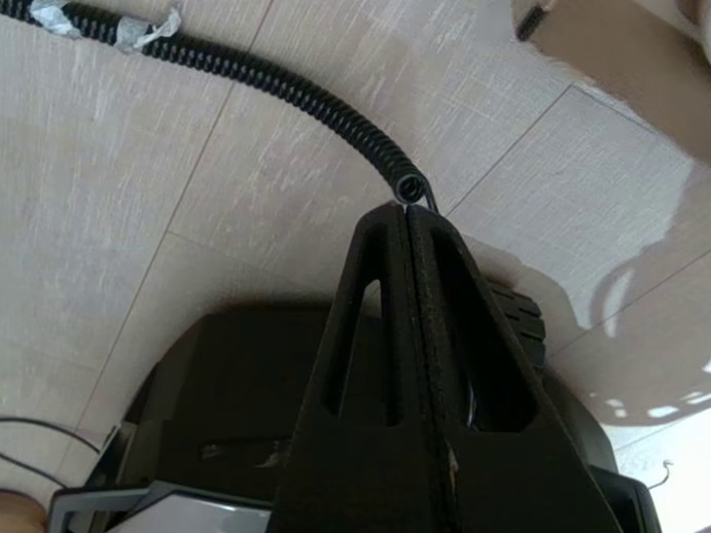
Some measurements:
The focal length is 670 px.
1. Depth to the spot at pixel (542, 224), please. Round it.
around 22 in
2. quick q: the spot at pixel (226, 236) farther from cam than the spot at pixel (616, 151)? Answer yes or no.
yes
3. closest to cam between the spot at pixel (255, 184) and the spot at pixel (443, 9)?
the spot at pixel (443, 9)
4. What's the z-distance of the spot at pixel (273, 459) from the camera? Round it.
around 18 in
5. How much distance separates the camera from the spot at pixel (550, 247)? Round it.
around 22 in
6. How long would a straight line from the spot at pixel (226, 236) to the spot at pixel (616, 151) be? Round it.
around 13 in
